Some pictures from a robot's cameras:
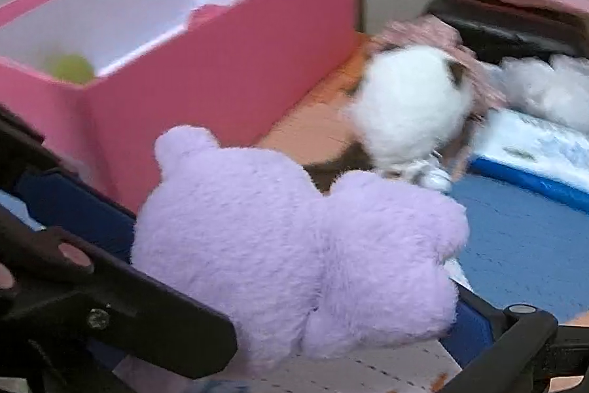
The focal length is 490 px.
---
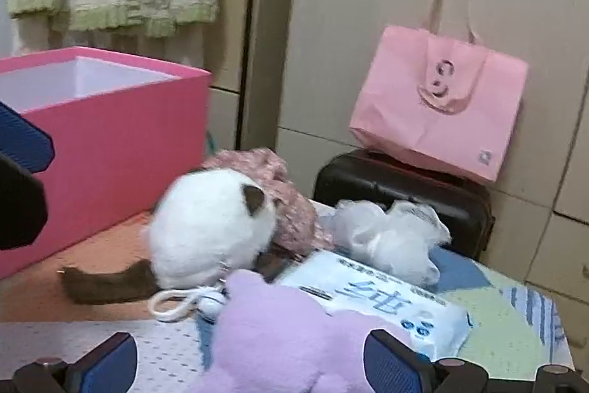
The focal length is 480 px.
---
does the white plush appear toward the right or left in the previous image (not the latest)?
right
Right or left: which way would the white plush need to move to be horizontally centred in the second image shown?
right
